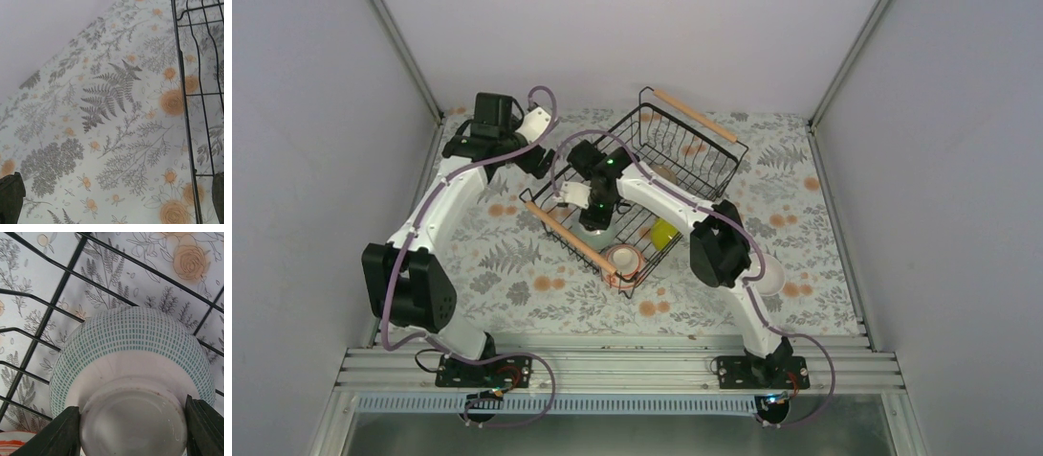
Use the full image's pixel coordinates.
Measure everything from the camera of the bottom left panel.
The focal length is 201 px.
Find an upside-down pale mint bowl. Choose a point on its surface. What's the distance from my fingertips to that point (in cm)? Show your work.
Where the fingertips would meet: pixel (130, 417), depth ~ 9.5 cm
Upside-down pale mint bowl: pixel (132, 344), depth ~ 9.5 cm
Ahead = object depth - fingertip depth = 9.5 - 9.5 = 0.0 cm
Right of the fingertips ~ 0.1 cm
Down from the fingertips ~ -3.5 cm
Total distance = sqrt(ahead**2 + right**2 + down**2) = sqrt(0.0**2 + 0.1**2 + (-3.5)**2) = 3.5 cm
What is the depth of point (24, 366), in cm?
16.8
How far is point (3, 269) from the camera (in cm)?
15.5
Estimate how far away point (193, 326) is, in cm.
16.8
